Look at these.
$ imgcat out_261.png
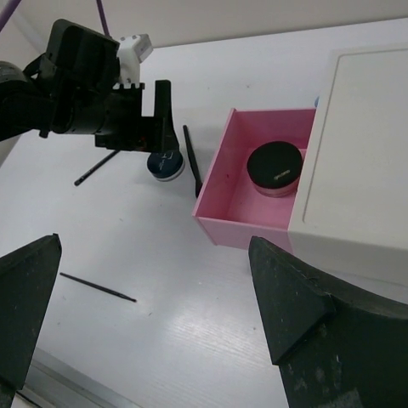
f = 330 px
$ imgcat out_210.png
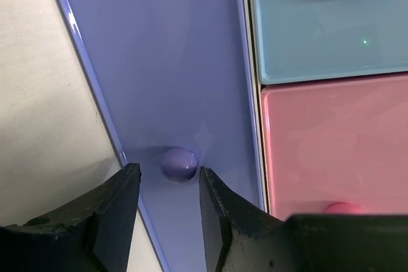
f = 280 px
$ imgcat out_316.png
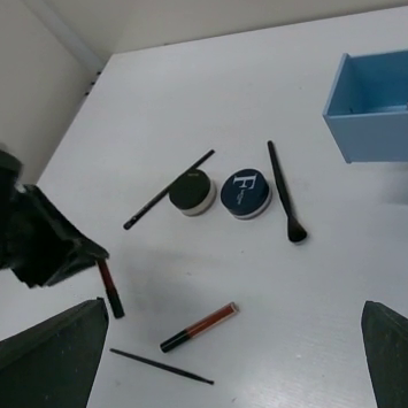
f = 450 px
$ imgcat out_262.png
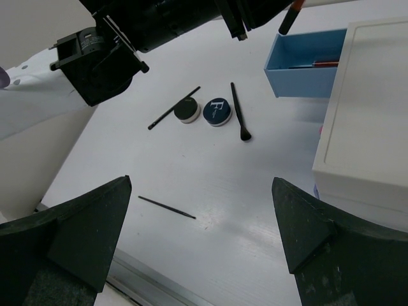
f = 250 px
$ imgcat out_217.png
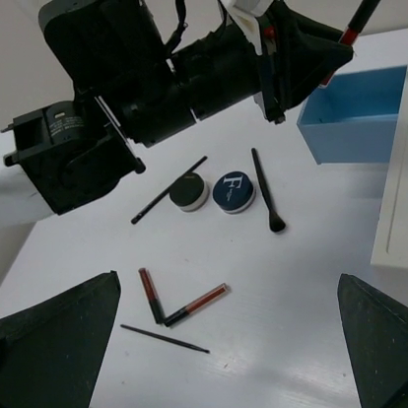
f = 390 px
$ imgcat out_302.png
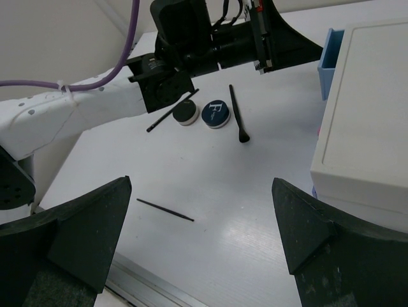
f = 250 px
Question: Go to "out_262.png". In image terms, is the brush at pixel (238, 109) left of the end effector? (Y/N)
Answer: N.

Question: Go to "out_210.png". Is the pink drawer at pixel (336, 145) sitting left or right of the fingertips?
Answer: Hmm, right.

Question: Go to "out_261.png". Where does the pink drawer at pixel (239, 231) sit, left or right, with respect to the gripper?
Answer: For the pink drawer at pixel (239, 231), it's right.

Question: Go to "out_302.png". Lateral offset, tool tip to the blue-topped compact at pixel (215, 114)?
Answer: Maybe 0.7 in to the right.

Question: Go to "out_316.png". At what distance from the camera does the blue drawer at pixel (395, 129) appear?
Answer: The blue drawer at pixel (395, 129) sits about 15.1 in away.

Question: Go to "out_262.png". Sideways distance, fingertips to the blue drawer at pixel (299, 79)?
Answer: Approximately 5.5 in to the right.

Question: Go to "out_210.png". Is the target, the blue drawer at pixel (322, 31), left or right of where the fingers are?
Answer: My answer: right.

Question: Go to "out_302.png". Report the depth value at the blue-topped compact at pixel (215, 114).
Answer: I'd say 21.9 in.

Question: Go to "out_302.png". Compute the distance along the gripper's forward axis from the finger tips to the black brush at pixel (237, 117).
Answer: 13.1 in more.

